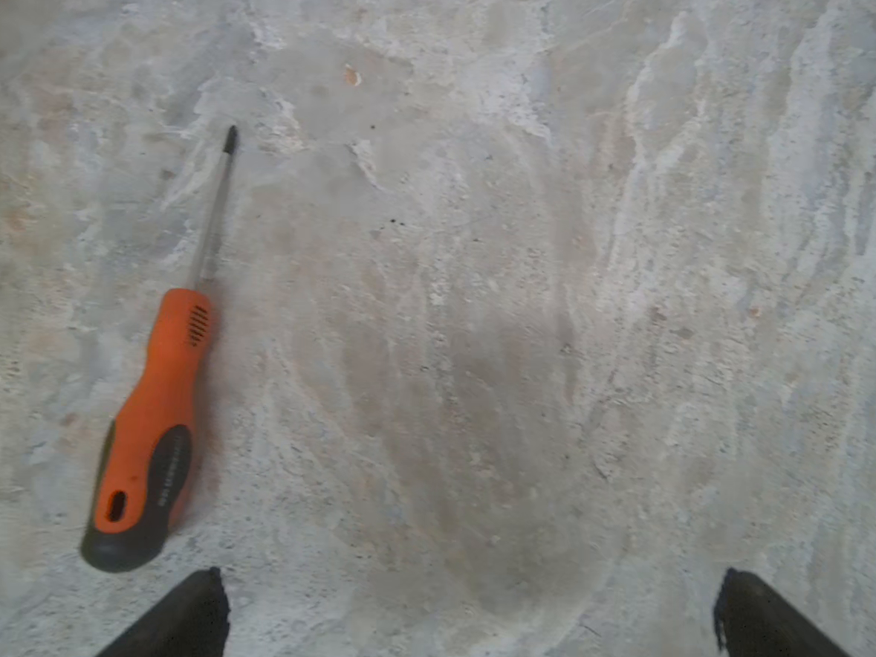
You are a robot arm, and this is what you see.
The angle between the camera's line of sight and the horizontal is 75 deg.
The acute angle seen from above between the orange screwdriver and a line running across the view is 86 deg.
